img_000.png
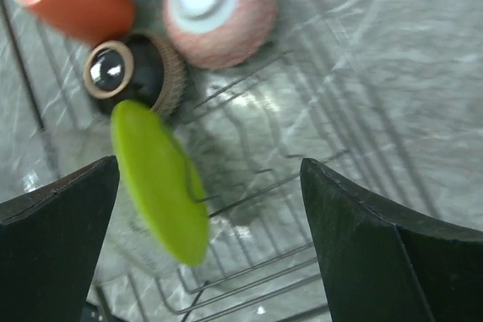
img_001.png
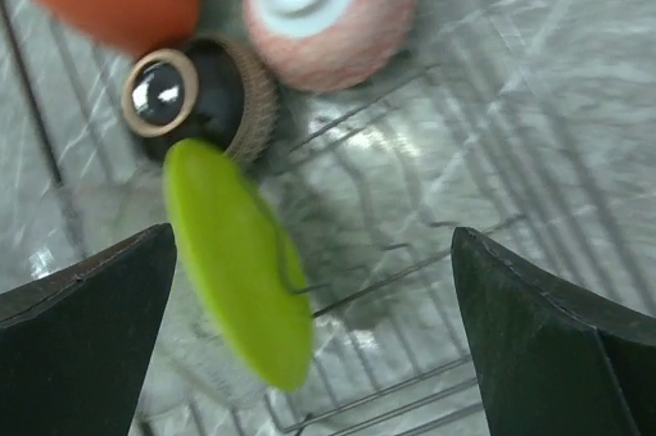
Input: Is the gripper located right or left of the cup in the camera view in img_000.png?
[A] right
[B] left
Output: A
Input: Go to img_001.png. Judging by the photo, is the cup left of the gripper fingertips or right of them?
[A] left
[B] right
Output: A
